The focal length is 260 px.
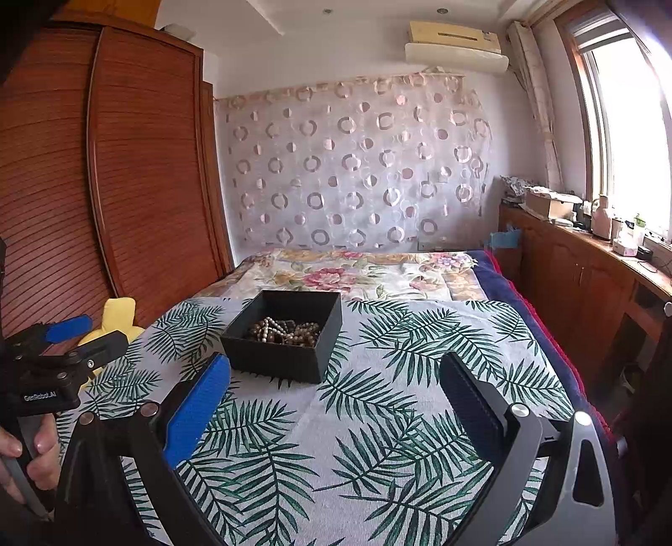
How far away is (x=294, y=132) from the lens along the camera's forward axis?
188.6 cm

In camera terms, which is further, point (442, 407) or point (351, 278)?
point (351, 278)

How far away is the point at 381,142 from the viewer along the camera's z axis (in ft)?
5.965

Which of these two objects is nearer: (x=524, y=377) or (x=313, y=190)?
(x=524, y=377)

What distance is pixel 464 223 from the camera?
1936 millimetres

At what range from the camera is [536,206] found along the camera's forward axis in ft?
4.240

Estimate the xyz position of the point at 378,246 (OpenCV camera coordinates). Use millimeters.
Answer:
(375, -315, 2191)

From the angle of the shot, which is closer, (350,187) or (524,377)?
(524,377)

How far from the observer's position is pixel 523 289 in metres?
1.491

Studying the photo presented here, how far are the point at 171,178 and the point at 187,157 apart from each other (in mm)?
176

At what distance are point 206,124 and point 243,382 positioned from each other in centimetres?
145.1

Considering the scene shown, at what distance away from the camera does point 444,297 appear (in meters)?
0.982

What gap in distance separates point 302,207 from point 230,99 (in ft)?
4.247

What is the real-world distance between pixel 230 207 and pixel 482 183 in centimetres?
226.4

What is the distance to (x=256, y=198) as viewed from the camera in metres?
2.176

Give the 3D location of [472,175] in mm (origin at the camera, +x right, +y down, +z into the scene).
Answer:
(1118, -879, 1760)

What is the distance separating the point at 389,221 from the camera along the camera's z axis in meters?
2.085
